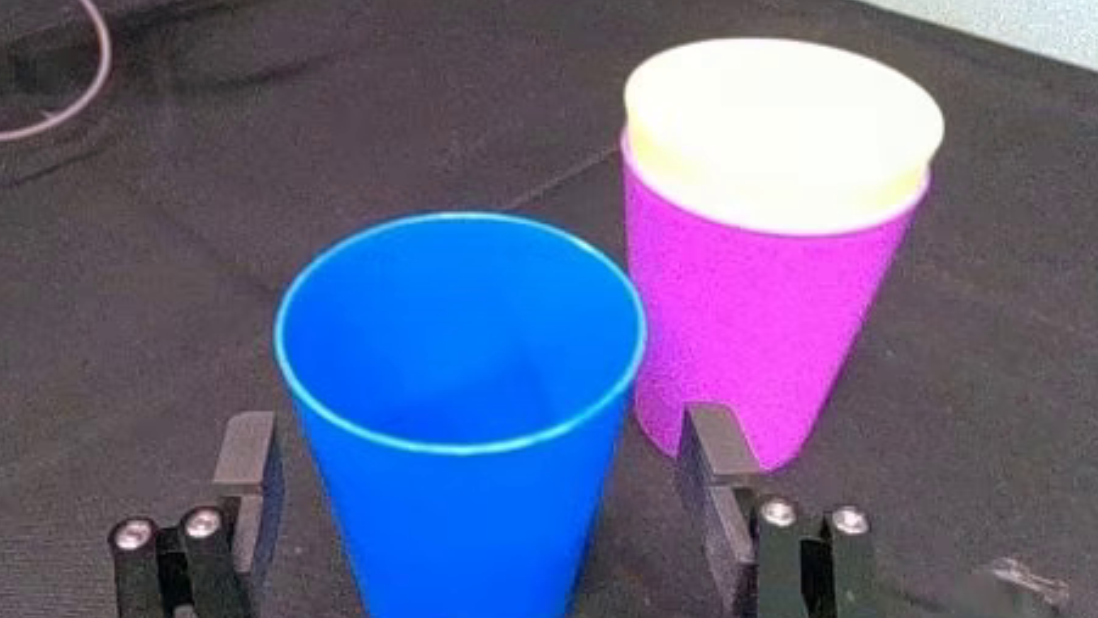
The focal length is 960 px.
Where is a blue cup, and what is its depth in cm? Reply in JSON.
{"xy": [461, 346], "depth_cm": 20.6}
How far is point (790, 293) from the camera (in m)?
0.191
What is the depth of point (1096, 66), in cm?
64.3
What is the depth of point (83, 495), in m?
0.242
